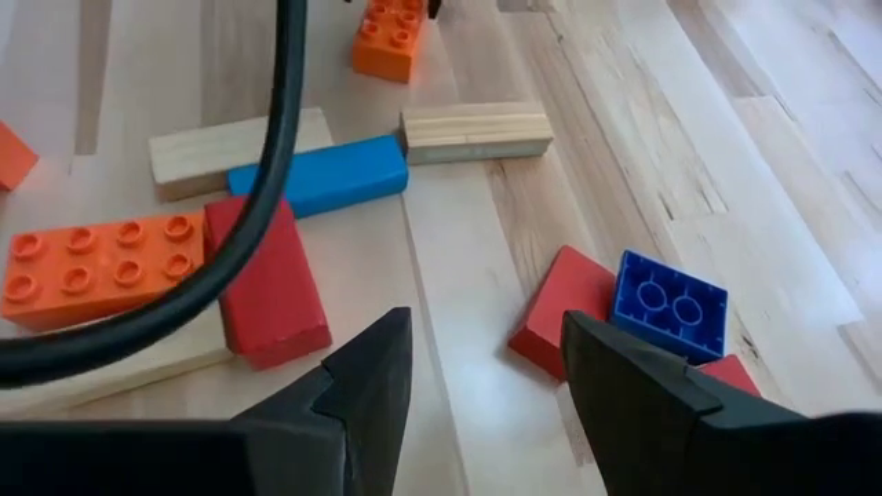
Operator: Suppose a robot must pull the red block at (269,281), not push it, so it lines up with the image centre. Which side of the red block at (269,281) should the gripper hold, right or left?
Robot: Right
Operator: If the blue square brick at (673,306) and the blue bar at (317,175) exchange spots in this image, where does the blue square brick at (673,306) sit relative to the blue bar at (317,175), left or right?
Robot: Left
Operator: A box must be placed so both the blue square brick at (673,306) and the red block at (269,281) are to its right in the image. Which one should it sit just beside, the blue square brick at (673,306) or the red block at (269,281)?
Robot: The red block
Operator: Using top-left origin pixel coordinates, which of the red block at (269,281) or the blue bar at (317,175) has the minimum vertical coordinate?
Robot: The blue bar
